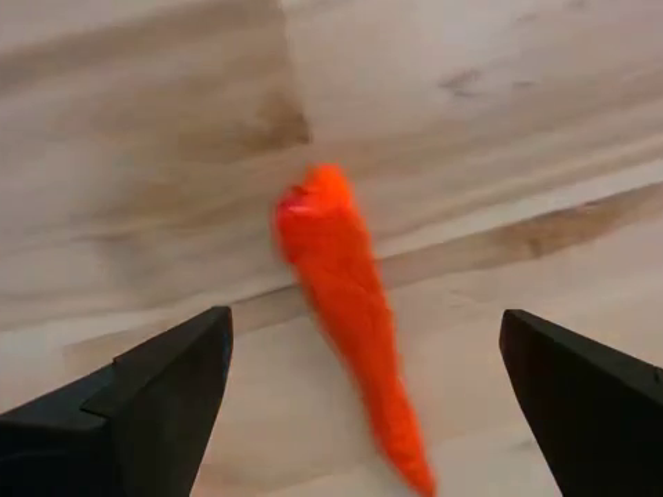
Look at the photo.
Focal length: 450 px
the spot at (398, 442) depth (meters): 0.18
the spot at (212, 203)/the spot at (456, 394) farther from lens: spot at (456, 394)
farther target (the spot at (323, 152), the spot at (426, 359)): spot at (426, 359)
the spot at (354, 47) z-depth (meters): 0.13
sensor-to-spot at (234, 196) distance (meters): 0.14
